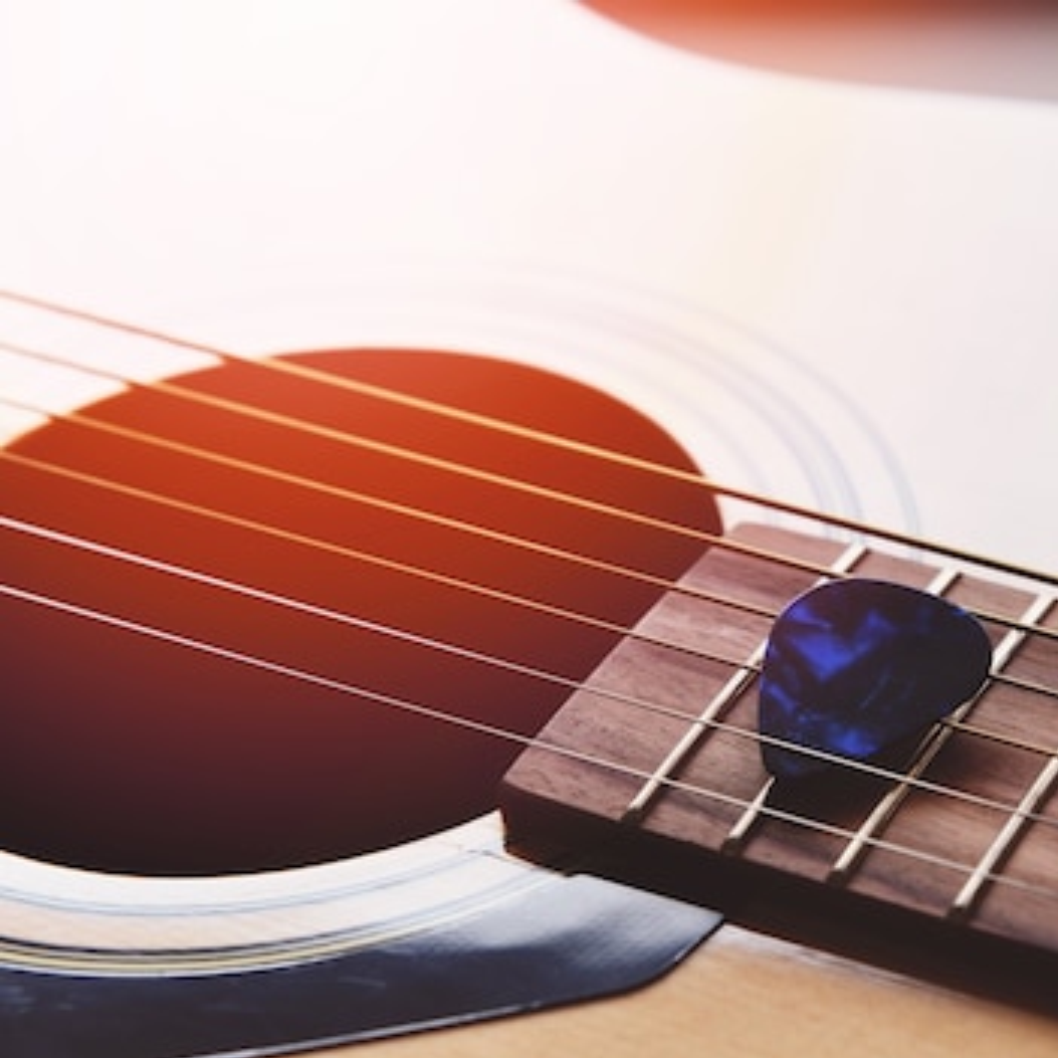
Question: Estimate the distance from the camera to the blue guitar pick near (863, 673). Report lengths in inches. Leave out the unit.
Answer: 15.5

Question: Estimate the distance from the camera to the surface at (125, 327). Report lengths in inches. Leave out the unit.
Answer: 19.3

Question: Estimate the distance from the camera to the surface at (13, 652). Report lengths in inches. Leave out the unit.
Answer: 19.7

